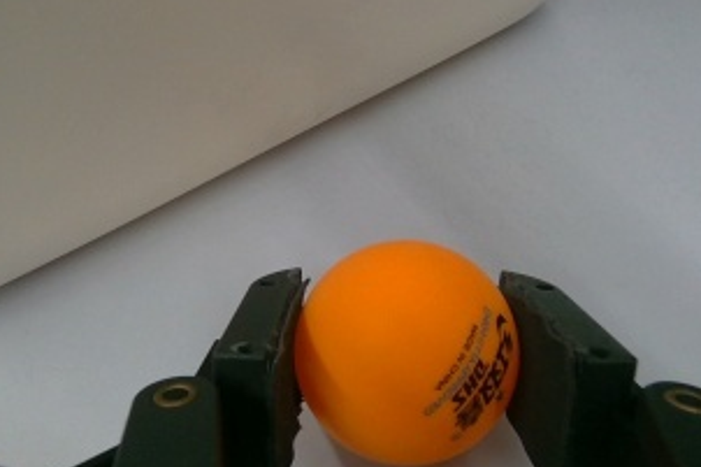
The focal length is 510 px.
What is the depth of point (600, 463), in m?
0.07
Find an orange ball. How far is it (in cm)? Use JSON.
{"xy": [407, 335], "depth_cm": 6.5}
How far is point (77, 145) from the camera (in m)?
0.11
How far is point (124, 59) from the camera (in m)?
0.10
